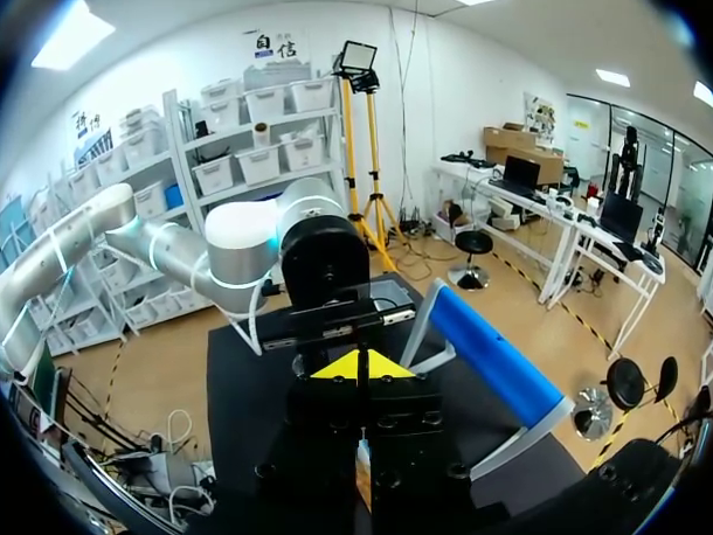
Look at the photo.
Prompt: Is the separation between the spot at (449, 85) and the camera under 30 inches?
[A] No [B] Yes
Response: [A]

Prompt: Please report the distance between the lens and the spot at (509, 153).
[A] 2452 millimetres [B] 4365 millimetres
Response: [A]

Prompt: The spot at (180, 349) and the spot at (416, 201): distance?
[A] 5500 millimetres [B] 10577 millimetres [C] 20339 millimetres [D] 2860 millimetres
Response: [D]

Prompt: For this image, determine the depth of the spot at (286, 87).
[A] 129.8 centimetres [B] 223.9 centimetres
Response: [A]

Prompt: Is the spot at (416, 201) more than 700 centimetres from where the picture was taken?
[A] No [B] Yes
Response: [A]

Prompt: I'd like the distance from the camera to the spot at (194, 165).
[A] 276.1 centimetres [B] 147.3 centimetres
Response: [B]

